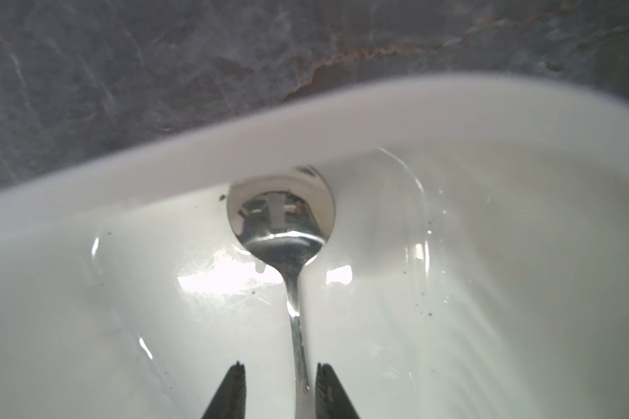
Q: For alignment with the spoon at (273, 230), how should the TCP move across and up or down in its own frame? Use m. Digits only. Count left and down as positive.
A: (+0.001, -0.036)
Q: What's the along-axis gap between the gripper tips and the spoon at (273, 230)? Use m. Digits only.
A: 0.033
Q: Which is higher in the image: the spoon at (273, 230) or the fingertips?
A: the spoon at (273, 230)
